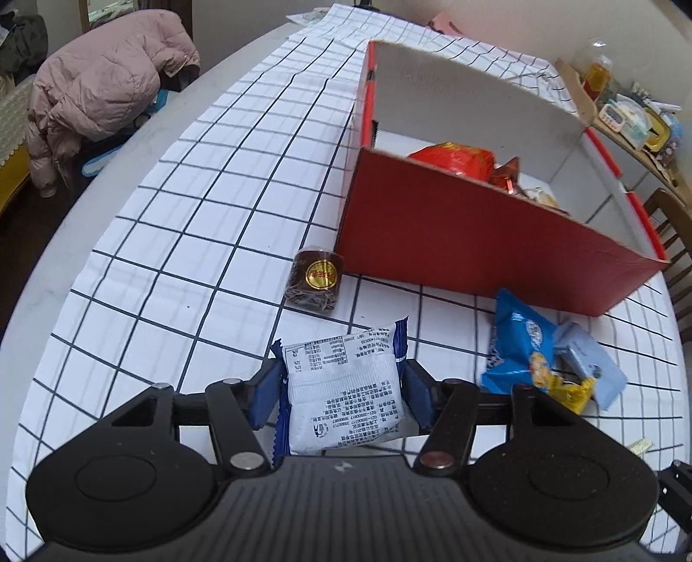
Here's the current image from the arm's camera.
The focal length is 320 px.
what is distance of the pink padded jacket near x=104, y=87 to the camera
Roughly is fine. Don't use digits.

twenty inches

I'd like the distance from the camera to the brown round snack near x=316, y=279. Roughly is fine. Don't use digits.

eight inches

How far does the camera sit from the red cardboard box near x=476, y=255? Roughly is fine. Don't use digits.

eight inches

Is the spot at x=223, y=41 farther from the camera than the spot at x=87, y=185, or is it the other way around?

the spot at x=223, y=41

How far does the camera sit from the spot at x=107, y=170? Roughly is fine. Don't use digits.

ten inches

